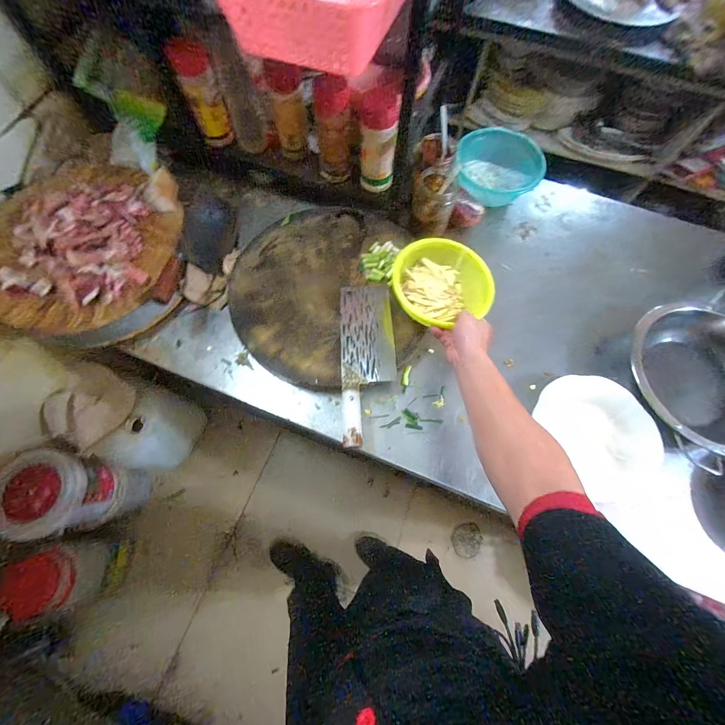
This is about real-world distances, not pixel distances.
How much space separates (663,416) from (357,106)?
2.526 ft

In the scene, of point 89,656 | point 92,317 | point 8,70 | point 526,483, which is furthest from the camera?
point 89,656

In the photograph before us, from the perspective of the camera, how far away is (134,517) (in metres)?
1.122

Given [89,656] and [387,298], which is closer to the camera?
[387,298]

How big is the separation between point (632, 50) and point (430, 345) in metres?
1.240

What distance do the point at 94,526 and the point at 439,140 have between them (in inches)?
56.26

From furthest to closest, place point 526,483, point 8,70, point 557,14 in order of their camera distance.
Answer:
point 557,14, point 8,70, point 526,483

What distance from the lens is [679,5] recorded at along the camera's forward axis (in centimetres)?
93.0

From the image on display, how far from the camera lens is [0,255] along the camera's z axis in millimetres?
589

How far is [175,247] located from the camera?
607 mm

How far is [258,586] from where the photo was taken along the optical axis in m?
1.251

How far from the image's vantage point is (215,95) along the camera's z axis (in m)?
0.639

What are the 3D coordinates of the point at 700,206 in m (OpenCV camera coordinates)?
(1.223, -0.564, 1.149)

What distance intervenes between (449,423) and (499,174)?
0.603 meters

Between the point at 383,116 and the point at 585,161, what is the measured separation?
1.219 m

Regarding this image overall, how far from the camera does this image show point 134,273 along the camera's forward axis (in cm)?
58.2

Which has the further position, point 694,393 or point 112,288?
point 694,393

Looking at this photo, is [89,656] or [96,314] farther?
[89,656]

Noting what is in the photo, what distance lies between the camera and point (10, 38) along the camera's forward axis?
617 millimetres

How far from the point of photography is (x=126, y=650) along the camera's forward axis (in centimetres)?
99.7

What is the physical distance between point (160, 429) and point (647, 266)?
1.449 meters

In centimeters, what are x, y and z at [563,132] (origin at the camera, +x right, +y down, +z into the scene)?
(81.5, -92.9, 128.4)

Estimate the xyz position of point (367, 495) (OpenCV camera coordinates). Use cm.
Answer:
(2.2, 55.1, 131.5)
